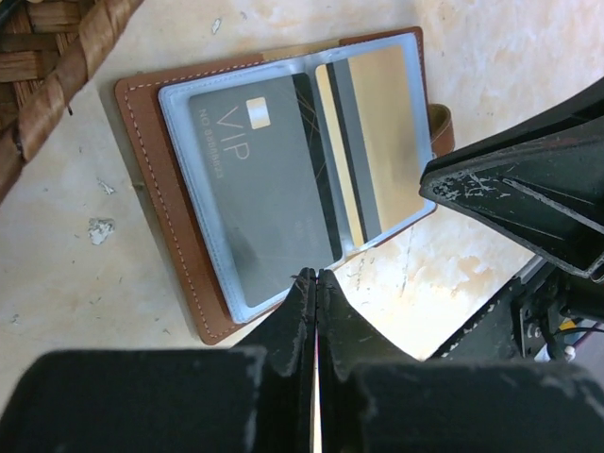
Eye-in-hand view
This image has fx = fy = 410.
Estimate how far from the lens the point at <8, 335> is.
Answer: The depth is 12.8 cm.
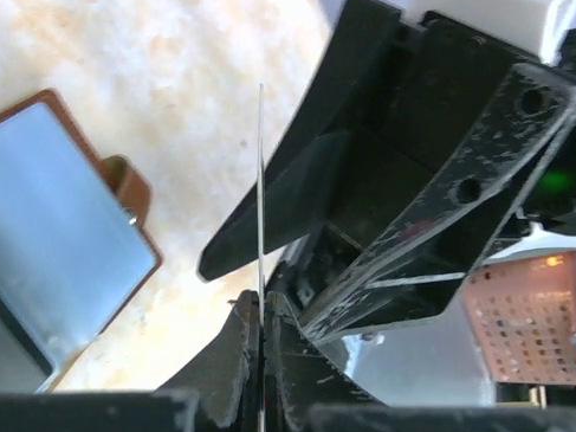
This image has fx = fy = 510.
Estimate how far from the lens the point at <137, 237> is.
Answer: The depth is 25.4 cm.
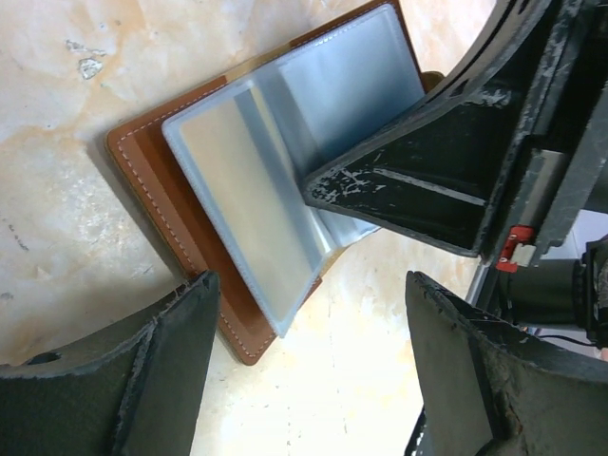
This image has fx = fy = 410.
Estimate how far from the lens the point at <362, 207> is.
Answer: The depth is 18.3 cm.
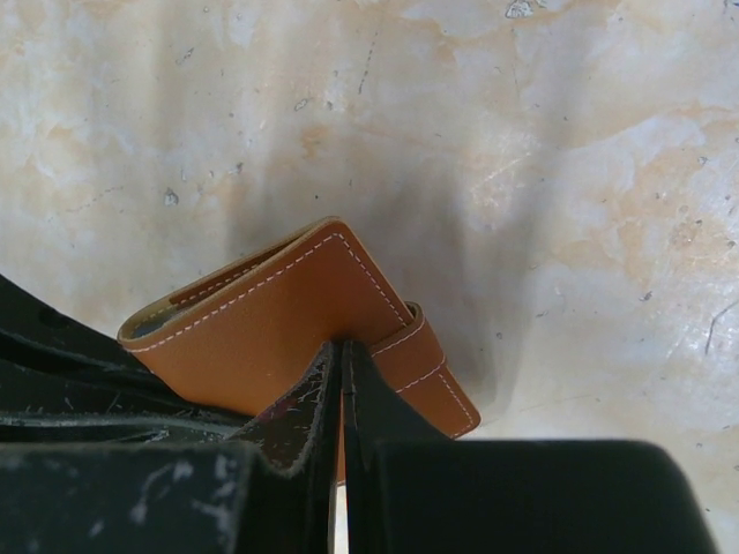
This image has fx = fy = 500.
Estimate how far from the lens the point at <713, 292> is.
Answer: The depth is 15.5 cm.
